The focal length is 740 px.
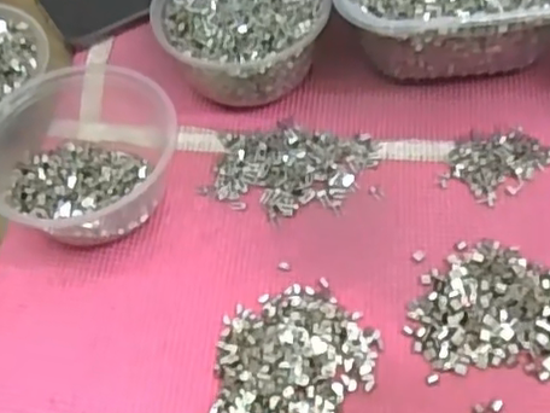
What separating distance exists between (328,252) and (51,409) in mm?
175

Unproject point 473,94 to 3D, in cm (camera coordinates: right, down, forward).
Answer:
(13.4, -7.5, 49.8)

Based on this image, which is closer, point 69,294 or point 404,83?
point 69,294

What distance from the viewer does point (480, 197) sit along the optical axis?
0.449 metres

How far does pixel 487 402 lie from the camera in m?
0.378

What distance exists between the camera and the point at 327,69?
1.674ft

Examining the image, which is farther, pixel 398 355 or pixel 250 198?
pixel 250 198

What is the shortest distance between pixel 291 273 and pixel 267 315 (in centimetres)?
3.1

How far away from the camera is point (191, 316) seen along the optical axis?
420mm

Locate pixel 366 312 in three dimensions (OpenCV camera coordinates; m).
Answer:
(0.051, 0.059, 0.411)

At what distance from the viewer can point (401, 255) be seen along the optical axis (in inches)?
17.01

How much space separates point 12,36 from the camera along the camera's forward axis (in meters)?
0.500

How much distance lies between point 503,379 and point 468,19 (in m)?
0.210

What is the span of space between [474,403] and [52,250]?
0.849 feet

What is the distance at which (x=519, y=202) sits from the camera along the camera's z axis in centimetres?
44.5

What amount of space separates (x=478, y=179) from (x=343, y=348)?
0.140 metres

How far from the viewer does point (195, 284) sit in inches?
16.97

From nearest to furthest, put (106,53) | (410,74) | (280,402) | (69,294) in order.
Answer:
(280,402)
(69,294)
(410,74)
(106,53)

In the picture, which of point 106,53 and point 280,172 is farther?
point 106,53

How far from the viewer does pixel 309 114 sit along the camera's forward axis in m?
0.497

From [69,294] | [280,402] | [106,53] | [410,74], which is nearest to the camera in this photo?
[280,402]

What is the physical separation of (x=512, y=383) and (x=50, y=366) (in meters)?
0.248

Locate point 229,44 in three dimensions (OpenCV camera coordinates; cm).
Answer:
(-2.9, -10.3, 47.0)
